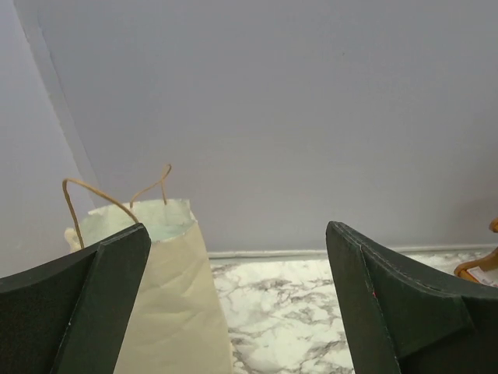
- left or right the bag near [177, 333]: left
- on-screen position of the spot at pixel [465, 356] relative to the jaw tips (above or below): below
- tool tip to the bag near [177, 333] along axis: 31 mm
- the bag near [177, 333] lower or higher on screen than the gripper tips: lower
